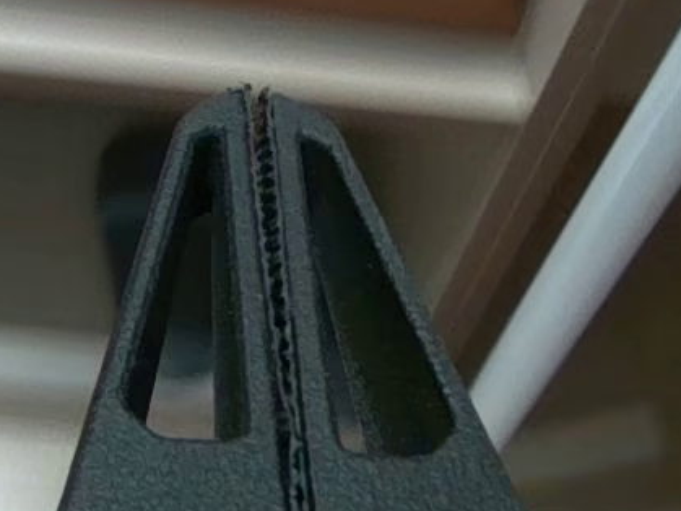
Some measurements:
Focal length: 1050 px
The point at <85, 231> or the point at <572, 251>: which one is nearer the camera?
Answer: The point at <572, 251>
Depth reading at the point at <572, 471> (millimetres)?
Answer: Around 949mm
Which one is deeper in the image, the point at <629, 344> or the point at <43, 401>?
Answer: The point at <629, 344>
